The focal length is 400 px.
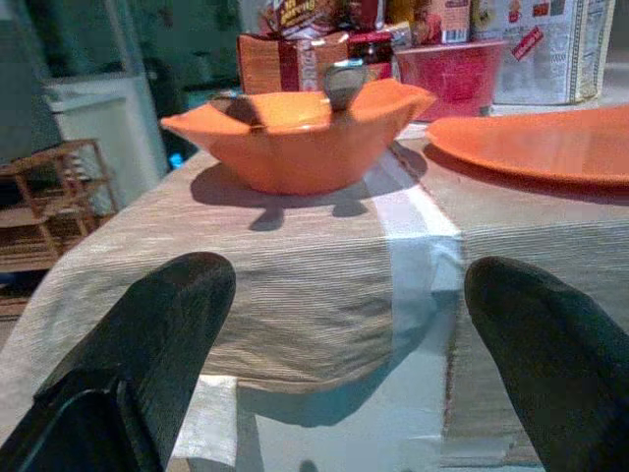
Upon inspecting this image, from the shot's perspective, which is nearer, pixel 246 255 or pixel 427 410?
pixel 246 255

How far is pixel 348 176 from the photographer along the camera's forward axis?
27.5 cm

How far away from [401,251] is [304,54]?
455mm

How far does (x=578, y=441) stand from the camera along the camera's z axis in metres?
0.06

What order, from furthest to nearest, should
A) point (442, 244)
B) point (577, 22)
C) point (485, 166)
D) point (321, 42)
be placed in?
1. point (321, 42)
2. point (577, 22)
3. point (485, 166)
4. point (442, 244)

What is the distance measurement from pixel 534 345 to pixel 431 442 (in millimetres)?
271

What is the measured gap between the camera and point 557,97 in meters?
0.51

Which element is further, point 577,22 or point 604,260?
point 577,22

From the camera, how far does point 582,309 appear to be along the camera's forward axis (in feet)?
0.23

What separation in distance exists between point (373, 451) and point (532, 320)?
281mm

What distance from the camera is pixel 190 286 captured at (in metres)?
0.08

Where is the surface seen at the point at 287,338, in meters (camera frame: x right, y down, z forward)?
(-0.018, 0.058, 0.224)

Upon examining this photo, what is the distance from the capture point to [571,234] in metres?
0.21

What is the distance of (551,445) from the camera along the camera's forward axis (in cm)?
7.0

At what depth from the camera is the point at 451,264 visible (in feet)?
0.70

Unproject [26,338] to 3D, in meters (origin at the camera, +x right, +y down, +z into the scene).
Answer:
(-0.162, 0.057, 0.218)

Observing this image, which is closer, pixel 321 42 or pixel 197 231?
pixel 197 231

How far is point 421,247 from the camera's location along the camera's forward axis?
211 millimetres

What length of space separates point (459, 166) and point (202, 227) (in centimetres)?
19.1

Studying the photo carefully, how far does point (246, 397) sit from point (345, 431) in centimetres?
8.0

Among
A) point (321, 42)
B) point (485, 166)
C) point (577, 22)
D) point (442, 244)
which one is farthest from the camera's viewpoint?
point (321, 42)

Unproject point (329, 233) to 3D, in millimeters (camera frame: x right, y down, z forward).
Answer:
(6, -1, 219)
